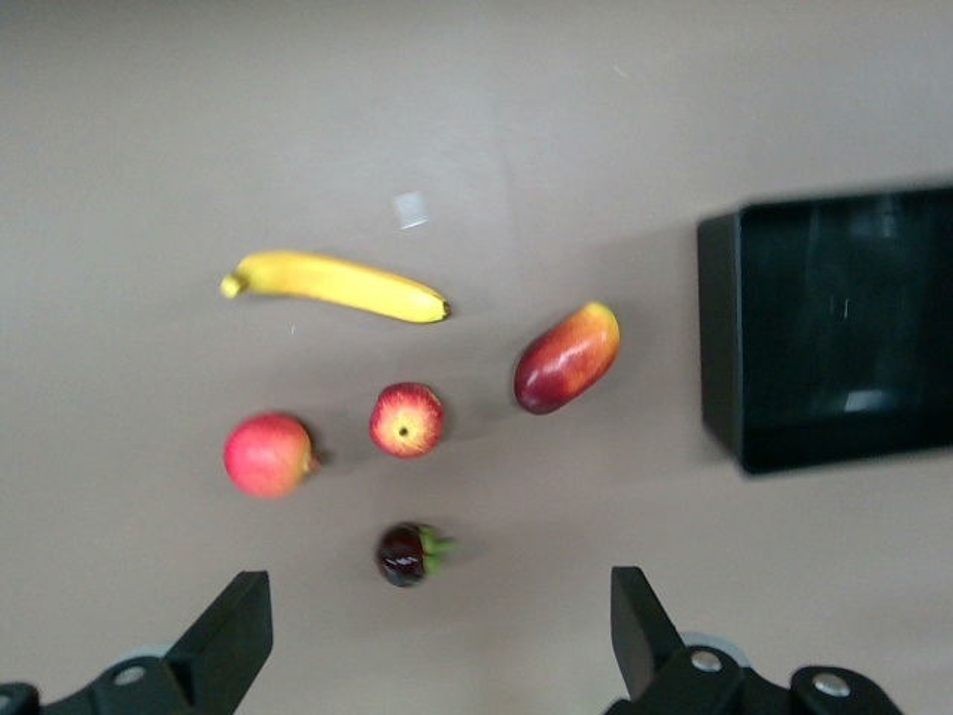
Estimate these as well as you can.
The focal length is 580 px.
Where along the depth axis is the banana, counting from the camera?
51.2cm

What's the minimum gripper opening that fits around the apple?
6.5cm

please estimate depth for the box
52.3cm

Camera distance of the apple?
51.9cm

